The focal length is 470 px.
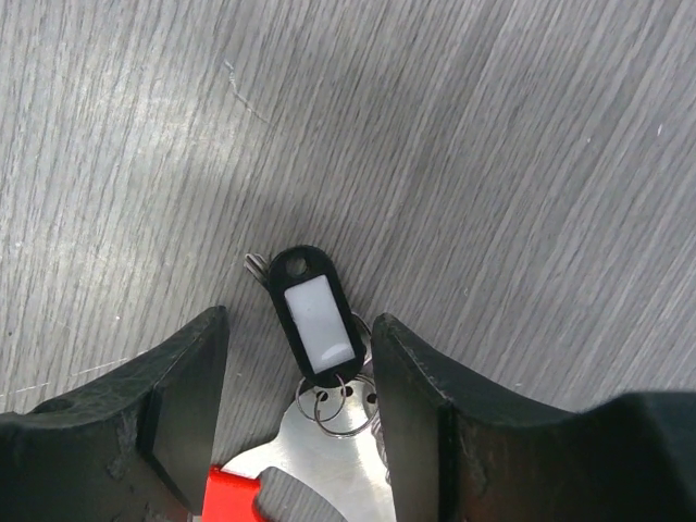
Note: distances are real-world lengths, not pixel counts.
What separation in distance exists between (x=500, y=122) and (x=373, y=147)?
3.8 cm

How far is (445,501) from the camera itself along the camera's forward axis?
7.3 cm

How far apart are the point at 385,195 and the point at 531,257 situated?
0.174ft

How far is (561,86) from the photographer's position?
0.142m

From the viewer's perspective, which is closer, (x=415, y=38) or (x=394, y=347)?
(x=394, y=347)

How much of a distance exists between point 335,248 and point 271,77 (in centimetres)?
5.3

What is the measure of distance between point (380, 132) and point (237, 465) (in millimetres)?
123

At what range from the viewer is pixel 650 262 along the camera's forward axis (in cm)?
16.4

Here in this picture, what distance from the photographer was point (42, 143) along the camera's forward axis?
4.93 inches

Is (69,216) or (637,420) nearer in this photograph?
(637,420)

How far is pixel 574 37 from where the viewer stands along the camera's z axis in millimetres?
139

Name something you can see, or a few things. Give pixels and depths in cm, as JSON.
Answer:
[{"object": "black-tagged key", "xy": [318, 315], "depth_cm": 14.9}]

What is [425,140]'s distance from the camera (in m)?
0.141

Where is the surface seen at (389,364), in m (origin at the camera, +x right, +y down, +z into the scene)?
(0.010, 0.025, 0.116)

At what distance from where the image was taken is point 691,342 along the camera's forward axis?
17.6 centimetres

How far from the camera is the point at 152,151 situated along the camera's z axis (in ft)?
0.428

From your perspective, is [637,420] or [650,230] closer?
[637,420]

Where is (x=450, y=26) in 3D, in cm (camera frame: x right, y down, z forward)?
(2.8, -6.5, 13.3)
